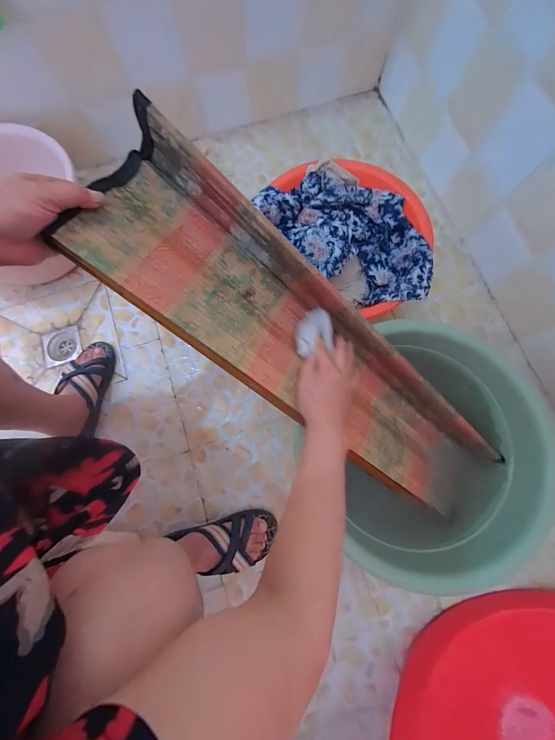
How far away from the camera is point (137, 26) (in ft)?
1.827

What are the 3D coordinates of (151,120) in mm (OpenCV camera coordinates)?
(-132, -262, 272)

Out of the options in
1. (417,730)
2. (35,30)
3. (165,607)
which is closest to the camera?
(165,607)

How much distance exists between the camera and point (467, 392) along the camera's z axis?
536mm

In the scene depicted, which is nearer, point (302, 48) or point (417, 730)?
point (417, 730)

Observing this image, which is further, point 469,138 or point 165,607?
point 469,138

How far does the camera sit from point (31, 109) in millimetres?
553

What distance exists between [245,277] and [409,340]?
13.65 inches

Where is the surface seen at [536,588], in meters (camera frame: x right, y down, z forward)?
(0.520, 0.439, 0.522)

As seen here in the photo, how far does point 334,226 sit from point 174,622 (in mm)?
644

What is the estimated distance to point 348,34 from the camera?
0.769m

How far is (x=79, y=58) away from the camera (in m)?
0.550

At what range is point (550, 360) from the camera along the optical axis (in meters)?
0.594

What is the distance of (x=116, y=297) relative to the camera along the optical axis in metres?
0.677

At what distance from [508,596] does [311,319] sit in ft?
2.212

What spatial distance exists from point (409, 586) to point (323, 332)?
42.1cm

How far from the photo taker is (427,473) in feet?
1.702

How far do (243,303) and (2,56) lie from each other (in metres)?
0.679

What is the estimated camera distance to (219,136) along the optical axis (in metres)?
0.769

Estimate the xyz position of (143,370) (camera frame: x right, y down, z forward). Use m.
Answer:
(-0.339, 0.002, 0.656)

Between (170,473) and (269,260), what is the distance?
1.717ft

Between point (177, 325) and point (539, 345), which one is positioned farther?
point (539, 345)

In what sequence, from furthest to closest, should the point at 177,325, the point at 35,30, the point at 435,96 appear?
the point at 435,96
the point at 35,30
the point at 177,325
